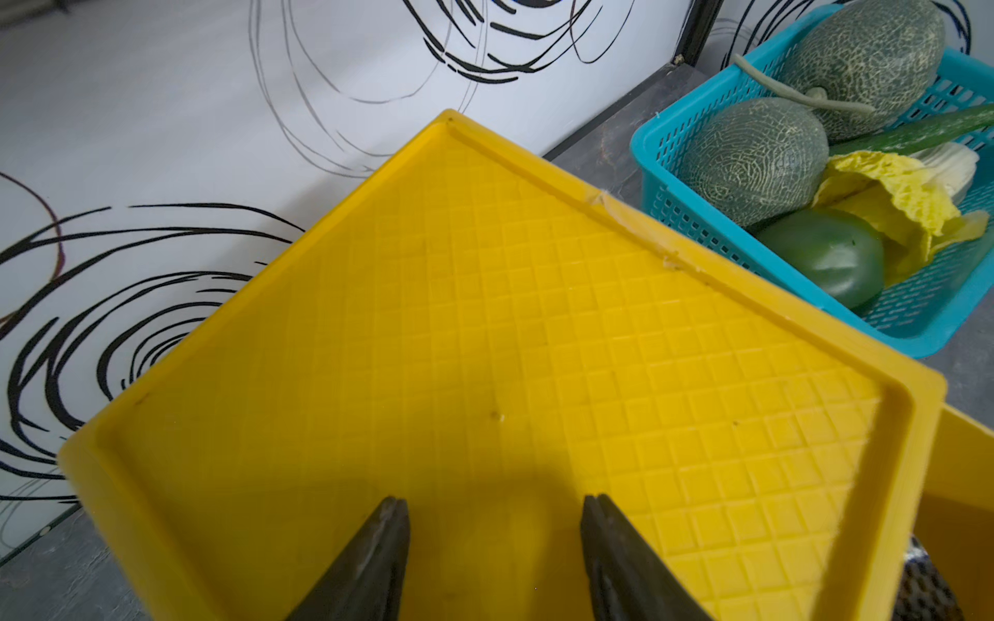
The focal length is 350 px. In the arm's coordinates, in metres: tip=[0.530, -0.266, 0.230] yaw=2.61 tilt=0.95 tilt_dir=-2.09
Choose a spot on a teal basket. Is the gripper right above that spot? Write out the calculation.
Teal basket: pixel (895, 320)
Going straight down, the gripper lands at: (494, 509)
Error right in the picture: about 0.303 m
Error up in the picture: about 0.117 m
Picture right, in the arm's axes = (cos(yaw), sin(yaw)) = (cos(2.61), sin(2.61)) = (-0.862, 0.507)
Picture up, in the arm's axes = (-sin(yaw), cos(yaw)) = (-0.507, -0.862)
Move = error right * picture right + error up * picture up = 0.303 * (-0.862, 0.507) + 0.117 * (-0.507, -0.862) = (-0.321, 0.053) m
New position = tip + move = (0.530, -0.266) + (-0.321, 0.053) = (0.209, -0.213) m
Length of the move = sqrt((-0.321)^2 + 0.053^2) = 0.325 m
Lined up (within 0.02 m)? 0.325 >= 0.02, so no
